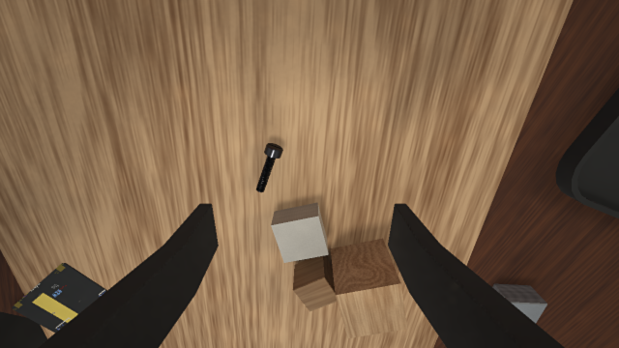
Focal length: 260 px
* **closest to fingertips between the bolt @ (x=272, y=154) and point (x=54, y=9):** bolt @ (x=272, y=154)
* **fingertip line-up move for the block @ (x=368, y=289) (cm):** right: 4.0, down: 6.9
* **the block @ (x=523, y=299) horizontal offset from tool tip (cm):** right: 17.7
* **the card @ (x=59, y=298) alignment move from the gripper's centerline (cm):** left: 21.5, down: 12.7
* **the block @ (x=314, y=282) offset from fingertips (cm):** right: 0.7, down: 8.2, forward: 4.8
